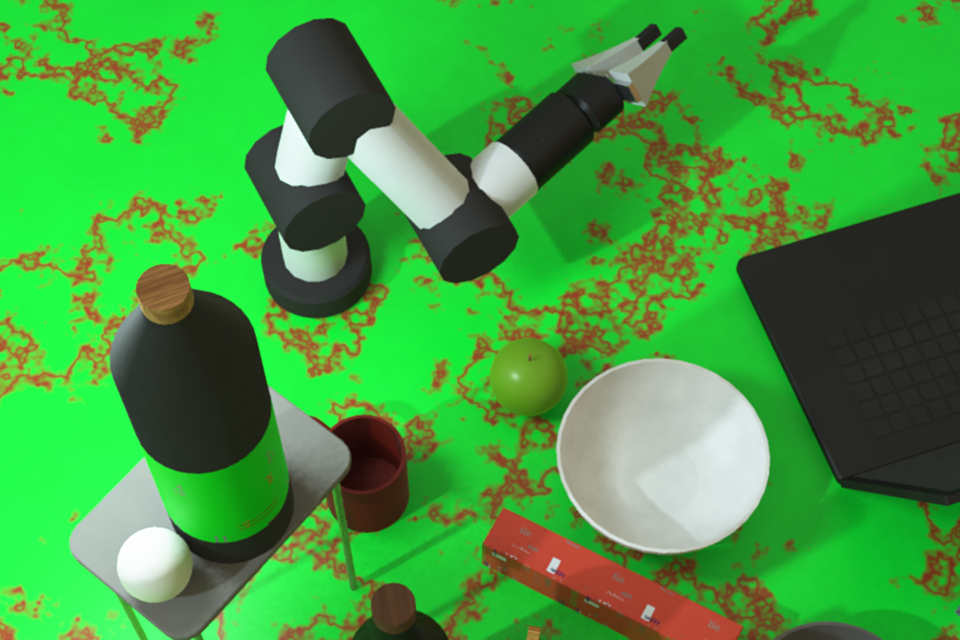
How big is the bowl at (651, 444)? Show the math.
Actual span ~ 17.8 cm
Endpoints: (589, 382), (735, 529)
Span in pixels = sqrt((735 - 589)**2 + (529 - 382)**2) = 207 px
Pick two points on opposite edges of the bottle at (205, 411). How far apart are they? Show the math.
Actual span ~ 8.6 cm
Endpoints: (137, 439), (267, 386)
Span in pixels = sqrt((267 - 137)**2 + (439 - 386)**2) = 140 px
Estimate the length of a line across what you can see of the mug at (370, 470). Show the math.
Actual span ~ 10.4 cm
Endpoints: (352, 416), (389, 526)
Span in pixels = sqrt((389 - 352)**2 + (526 - 416)**2) = 116 px
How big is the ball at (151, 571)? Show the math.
Actual span ~ 4.9 cm
Endpoints: (138, 598), (171, 532)
Span in pixels = sqrt((171 - 138)**2 + (598 - 532)**2) = 74 px
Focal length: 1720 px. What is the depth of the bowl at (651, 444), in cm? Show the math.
Depth = focal length * actual span / span in pixels = 1720 * 17.8 / 207 = 147.9 cm
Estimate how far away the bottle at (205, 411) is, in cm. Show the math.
Depth = focal length * actual span / span in pixels = 1720 * 8.6 / 140 = 105.7 cm
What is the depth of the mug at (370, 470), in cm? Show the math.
Depth = focal length * actual span / span in pixels = 1720 * 10.4 / 116 = 154.2 cm
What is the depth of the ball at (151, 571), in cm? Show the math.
Depth = focal length * actual span / span in pixels = 1720 * 4.9 / 74 = 113.9 cm
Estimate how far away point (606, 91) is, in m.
1.51
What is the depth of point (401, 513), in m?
1.50
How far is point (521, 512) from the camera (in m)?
1.50
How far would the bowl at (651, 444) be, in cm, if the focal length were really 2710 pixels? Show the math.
Depth = focal length * actual span / span in pixels = 2710 * 17.8 / 207 = 233.0 cm
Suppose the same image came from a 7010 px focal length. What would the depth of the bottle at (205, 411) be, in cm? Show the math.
Depth = focal length * actual span / span in pixels = 7010 * 8.6 / 140 = 430.6 cm
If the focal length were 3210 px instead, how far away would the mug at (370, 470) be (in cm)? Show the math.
Depth = focal length * actual span / span in pixels = 3210 * 10.4 / 116 = 287.8 cm
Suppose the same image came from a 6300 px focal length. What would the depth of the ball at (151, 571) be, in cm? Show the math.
Depth = focal length * actual span / span in pixels = 6300 * 4.9 / 74 = 417.2 cm
